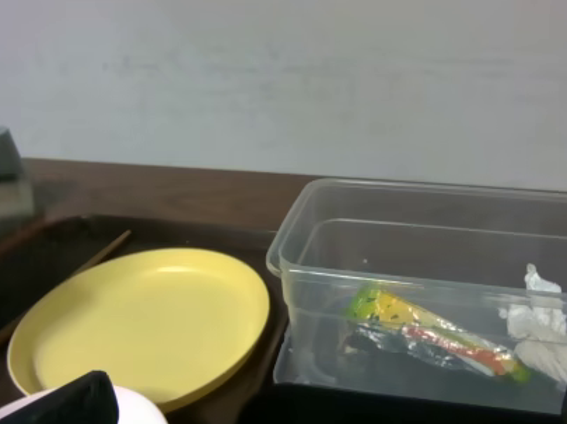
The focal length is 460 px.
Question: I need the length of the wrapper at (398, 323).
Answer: About 10.5 centimeters.

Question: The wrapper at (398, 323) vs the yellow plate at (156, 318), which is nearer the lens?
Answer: The wrapper.

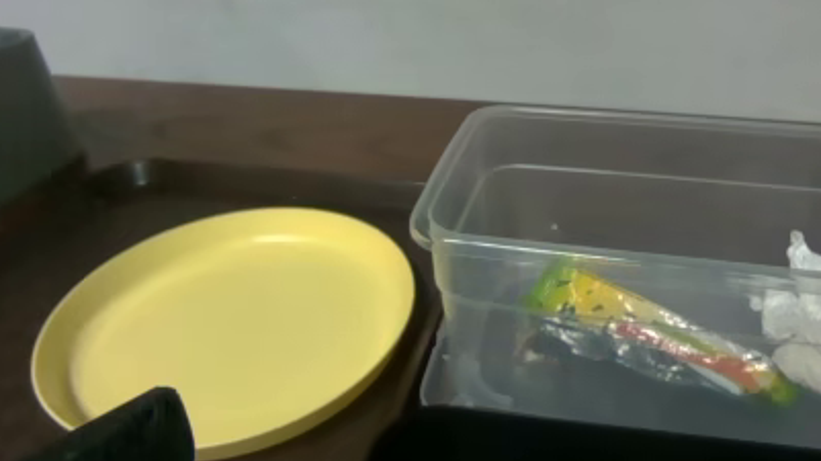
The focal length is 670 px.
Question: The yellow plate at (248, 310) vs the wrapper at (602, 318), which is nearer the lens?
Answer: The wrapper.

